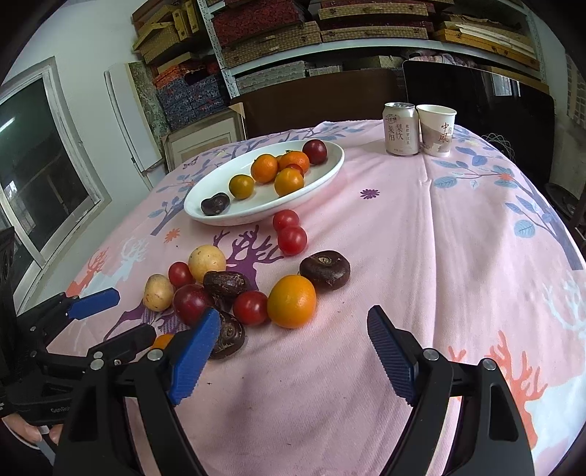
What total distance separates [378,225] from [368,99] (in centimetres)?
98.5

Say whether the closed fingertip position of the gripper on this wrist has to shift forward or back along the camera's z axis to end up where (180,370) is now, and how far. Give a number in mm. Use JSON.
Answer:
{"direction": "back", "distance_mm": 63}

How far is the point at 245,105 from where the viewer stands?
104.3cm

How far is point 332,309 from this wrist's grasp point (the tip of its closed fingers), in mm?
54

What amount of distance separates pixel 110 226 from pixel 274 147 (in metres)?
1.220

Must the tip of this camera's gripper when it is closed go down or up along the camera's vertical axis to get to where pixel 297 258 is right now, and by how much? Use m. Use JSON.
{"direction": "up", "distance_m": 0.028}

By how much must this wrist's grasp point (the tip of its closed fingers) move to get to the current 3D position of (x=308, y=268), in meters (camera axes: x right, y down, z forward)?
(0.010, -0.021, 0.049)

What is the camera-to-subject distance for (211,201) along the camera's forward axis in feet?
0.960

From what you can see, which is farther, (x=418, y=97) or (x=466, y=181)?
(x=418, y=97)

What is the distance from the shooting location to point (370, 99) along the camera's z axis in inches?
34.18

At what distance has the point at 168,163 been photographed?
1.292 m

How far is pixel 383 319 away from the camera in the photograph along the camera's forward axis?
0.321 ft

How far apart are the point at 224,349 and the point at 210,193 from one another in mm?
291

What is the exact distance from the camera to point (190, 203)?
0.322 metres

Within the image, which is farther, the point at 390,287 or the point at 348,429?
the point at 390,287

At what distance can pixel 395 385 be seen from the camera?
0.072 m

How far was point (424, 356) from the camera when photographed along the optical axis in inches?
2.68

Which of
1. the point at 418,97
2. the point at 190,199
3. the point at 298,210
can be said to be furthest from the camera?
the point at 418,97

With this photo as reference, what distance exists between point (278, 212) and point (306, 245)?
0.160 feet

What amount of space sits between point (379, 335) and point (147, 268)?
31.5 cm

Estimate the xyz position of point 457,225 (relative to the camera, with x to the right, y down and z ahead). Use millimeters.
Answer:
(173, -26, 193)

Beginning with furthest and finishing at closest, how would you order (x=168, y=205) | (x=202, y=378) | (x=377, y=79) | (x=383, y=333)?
1. (x=377, y=79)
2. (x=168, y=205)
3. (x=202, y=378)
4. (x=383, y=333)

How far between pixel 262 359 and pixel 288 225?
0.453ft

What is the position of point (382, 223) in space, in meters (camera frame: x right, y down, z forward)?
(0.094, -0.028, 0.228)

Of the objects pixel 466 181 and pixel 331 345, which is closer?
pixel 331 345

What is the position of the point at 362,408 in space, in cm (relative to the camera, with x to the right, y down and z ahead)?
(4.3, 10.0, 11.2)

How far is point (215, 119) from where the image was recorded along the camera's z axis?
3.554 ft
